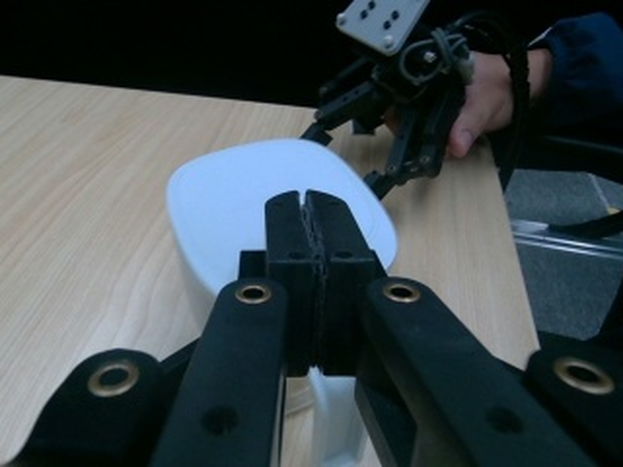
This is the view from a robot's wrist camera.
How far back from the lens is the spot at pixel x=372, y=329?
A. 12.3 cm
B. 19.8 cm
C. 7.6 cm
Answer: C
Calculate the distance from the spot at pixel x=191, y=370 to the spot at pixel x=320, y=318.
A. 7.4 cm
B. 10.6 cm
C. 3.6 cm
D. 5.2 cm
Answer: C
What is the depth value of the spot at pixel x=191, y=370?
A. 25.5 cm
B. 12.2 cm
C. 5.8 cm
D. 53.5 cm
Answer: C
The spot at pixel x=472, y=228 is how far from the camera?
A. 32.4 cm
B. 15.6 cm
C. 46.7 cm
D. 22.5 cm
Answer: A
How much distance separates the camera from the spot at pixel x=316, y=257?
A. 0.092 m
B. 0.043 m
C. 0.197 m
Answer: A
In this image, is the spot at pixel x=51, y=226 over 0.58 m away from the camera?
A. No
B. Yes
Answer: A
